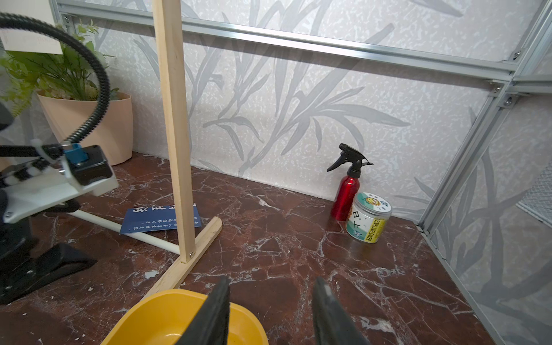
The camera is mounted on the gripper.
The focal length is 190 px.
Q: What is the depth value of the surface at x=357, y=307, in inches?
A: 12.8
Q: How far does the surface at x=337, y=270 lie from the point of view of this shot, in inches?
A: 15.1
Q: How far is the surface at x=482, y=95 from where the picture was taken, in inches?
A: 18.3
Q: Is the distance from the camera to the surface at x=351, y=236 smaller than the distance from the camera to the surface at x=189, y=43?
A: Yes
